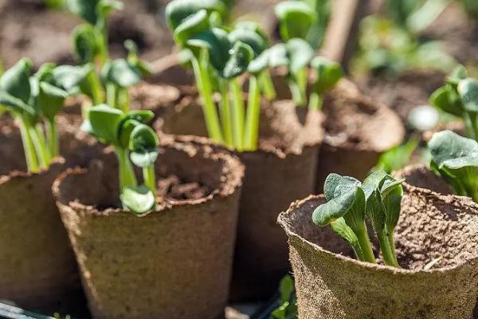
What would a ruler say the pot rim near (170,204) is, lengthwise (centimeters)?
Around 7.8 cm, longest side.

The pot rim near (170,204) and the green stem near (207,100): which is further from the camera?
The green stem, by depth.

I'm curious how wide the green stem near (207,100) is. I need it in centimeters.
Roughly 0.4 cm.

